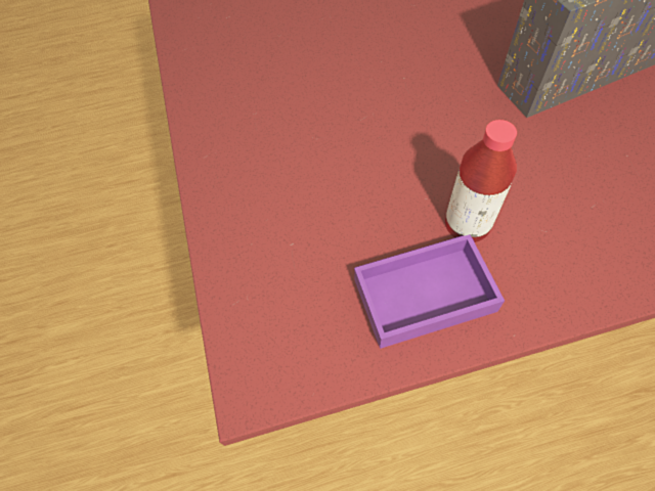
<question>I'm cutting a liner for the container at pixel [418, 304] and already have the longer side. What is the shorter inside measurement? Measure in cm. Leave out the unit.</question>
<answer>8</answer>
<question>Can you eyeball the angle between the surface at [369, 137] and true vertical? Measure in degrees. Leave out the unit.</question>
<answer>90</answer>
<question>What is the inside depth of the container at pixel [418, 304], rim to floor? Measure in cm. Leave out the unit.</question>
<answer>3</answer>
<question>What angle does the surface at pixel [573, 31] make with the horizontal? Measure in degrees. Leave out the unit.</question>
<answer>90</answer>
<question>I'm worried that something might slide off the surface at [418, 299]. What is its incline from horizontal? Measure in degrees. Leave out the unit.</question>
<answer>0</answer>
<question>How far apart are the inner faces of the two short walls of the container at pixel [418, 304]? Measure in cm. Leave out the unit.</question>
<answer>14</answer>
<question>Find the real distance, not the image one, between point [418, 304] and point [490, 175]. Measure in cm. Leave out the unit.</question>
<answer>17</answer>
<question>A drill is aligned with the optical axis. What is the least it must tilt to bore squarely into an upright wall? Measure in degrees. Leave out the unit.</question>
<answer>60</answer>
